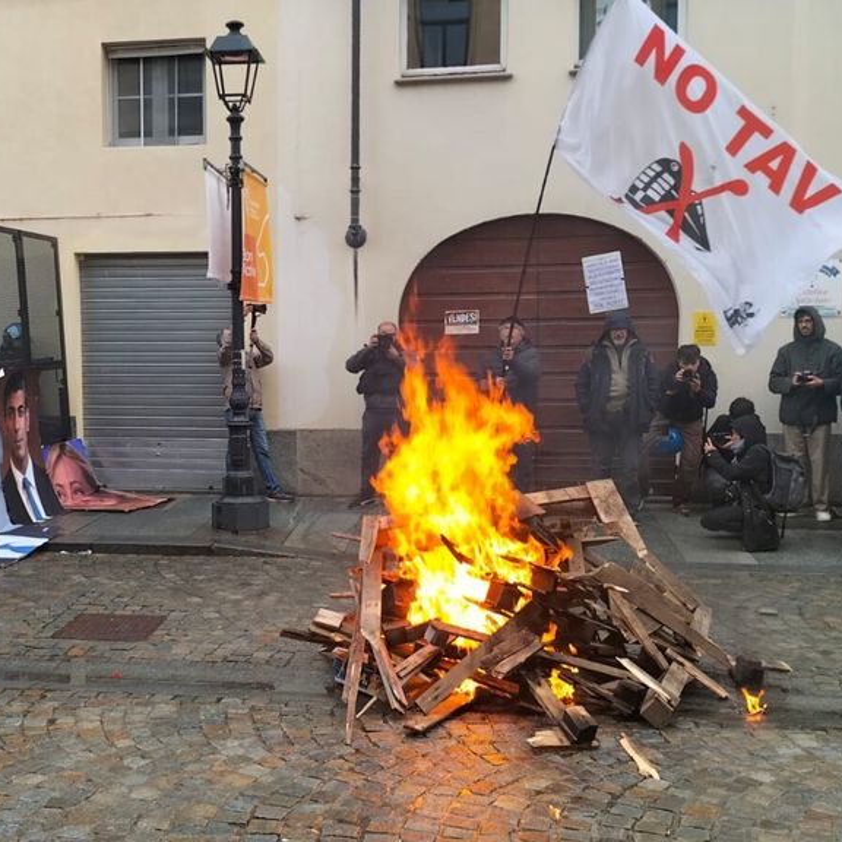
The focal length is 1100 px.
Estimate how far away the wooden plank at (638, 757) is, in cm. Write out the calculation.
Edge pixels: (618, 736), (657, 781)
Actual size ≈ 26.9 cm
Size in pixels = √((657 − 618)² + (781 − 736)²) = 60 px
Depth = focal length × actual size ÷ size in pixels = 1100 × 26.9 ÷ 60 = 493.2 cm
